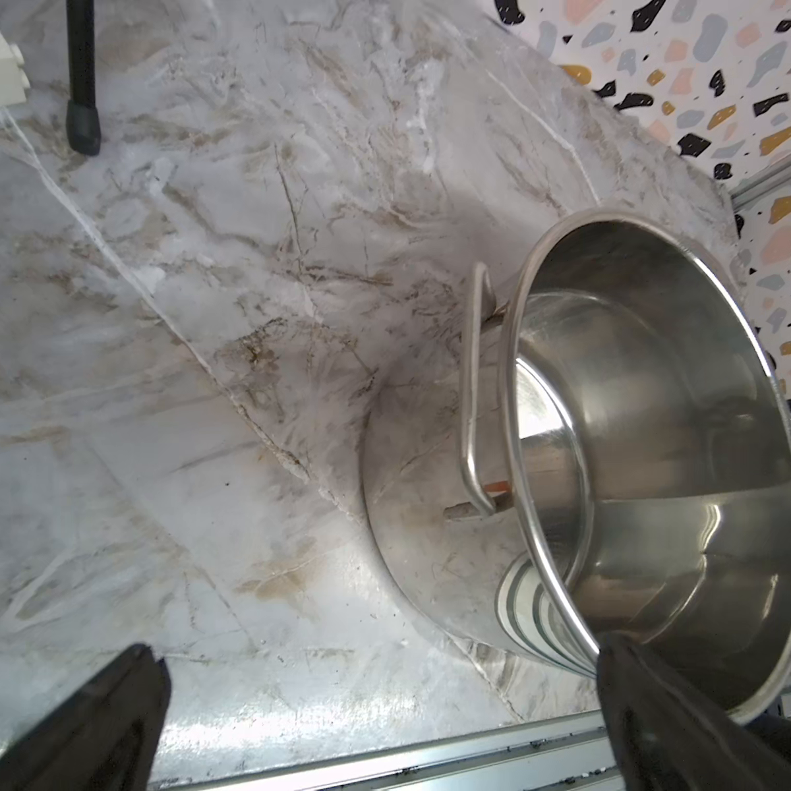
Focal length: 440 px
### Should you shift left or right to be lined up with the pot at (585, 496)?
right

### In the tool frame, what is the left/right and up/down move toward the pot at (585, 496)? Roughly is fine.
right 19 cm; down 16 cm

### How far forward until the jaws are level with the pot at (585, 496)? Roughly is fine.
27 cm

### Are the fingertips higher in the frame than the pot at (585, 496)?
no

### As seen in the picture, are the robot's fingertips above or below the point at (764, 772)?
above

